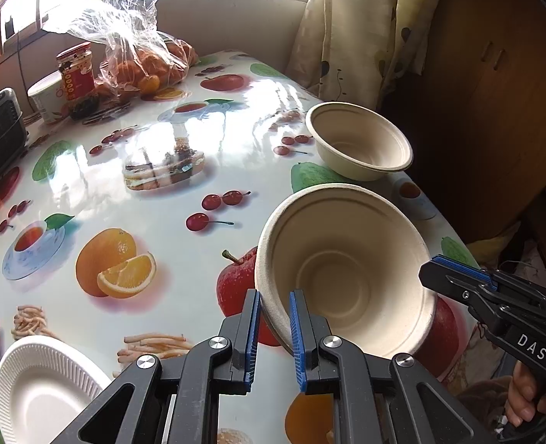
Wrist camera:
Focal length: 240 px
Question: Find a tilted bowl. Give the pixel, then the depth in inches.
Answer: <346, 274>, 7 inches

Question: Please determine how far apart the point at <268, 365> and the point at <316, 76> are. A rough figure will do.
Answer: 30 inches

